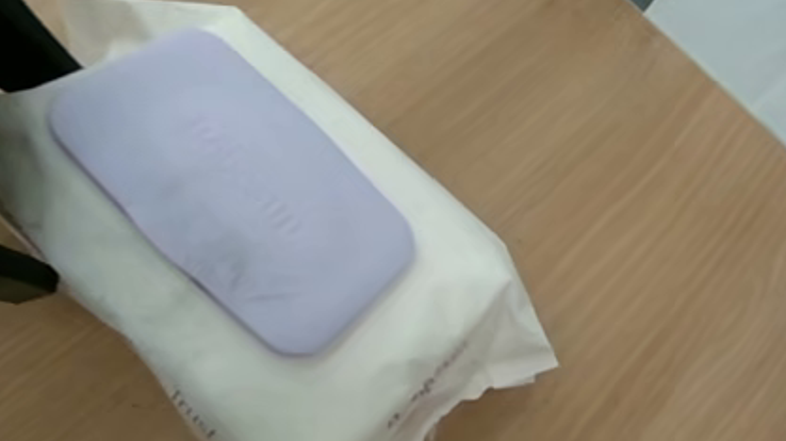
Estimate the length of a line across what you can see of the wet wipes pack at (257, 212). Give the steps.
Real size: about 11.1 cm
Endpoints: (129, 341), (357, 113)
Size in the image = sqrt((357 - 129)^2 + (341 - 113)^2) = 322 px
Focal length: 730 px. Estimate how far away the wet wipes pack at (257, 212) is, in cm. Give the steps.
Distance from the camera = focal length * real size / size in the image = 730 * 11.1 / 322 = 25.2 cm
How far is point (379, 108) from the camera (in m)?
0.346
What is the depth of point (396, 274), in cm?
24.0
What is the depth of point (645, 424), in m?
0.324
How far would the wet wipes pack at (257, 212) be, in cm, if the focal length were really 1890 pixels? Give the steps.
Distance from the camera = focal length * real size / size in the image = 1890 * 11.1 / 322 = 65.2 cm
